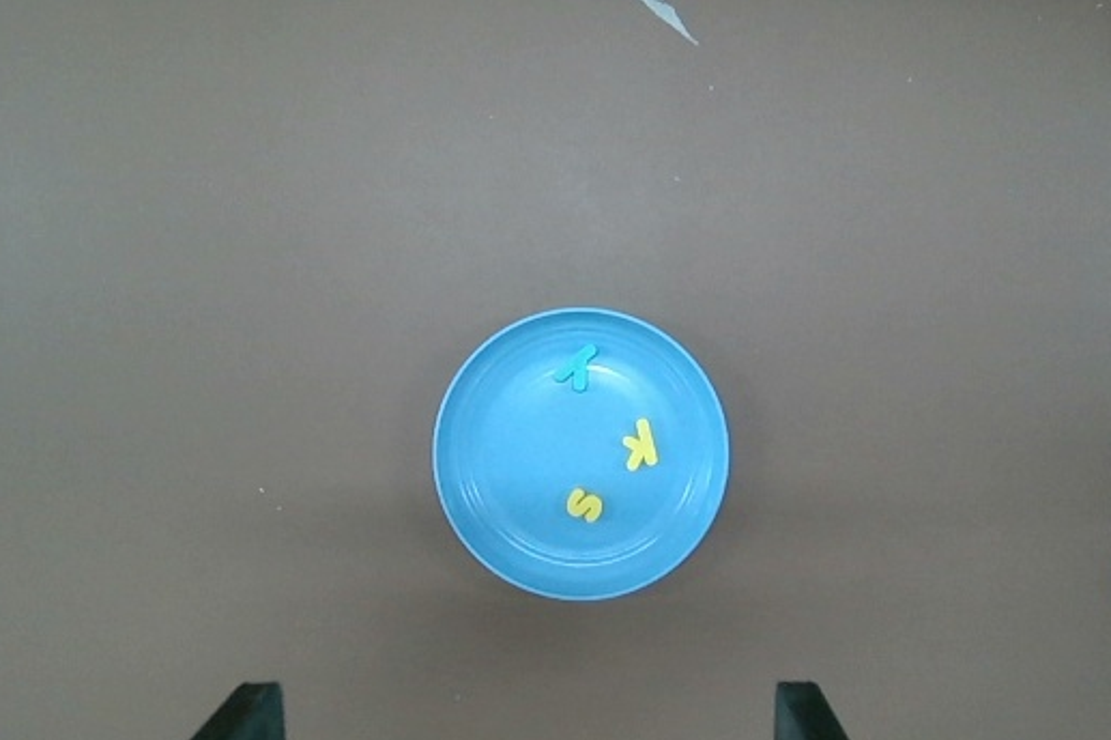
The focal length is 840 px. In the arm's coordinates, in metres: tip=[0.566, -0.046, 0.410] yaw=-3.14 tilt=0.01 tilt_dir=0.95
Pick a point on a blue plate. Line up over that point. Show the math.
Blue plate: pixel (581, 429)
Where the gripper would land: (575, 416)
Offset right in the image ≈ 0.004 m
Offset up in the image ≈ -0.009 m
Image right, in the arm's axes = (cos(yaw), sin(yaw)) = (cos(-3.14), sin(-3.14)) = (-1.000, -0.002)
Image up, in the arm's axes = (-sin(yaw), cos(yaw)) = (0.002, -1.000)
Move = offset right × image right + offset up × image up = 0.004 × (-1.000, -0.002) + (-0.009) × (0.002, -1.000) = (-0.004, 0.009) m
Goal = tip + move = (0.566, -0.046) + (-0.004, 0.009) = (0.562, -0.037) m
Distance to move = √((-0.004)² + 0.009²) = 0.010 m
Already lined up (within 0.02 m)? 0.010 < 0.02, so yes
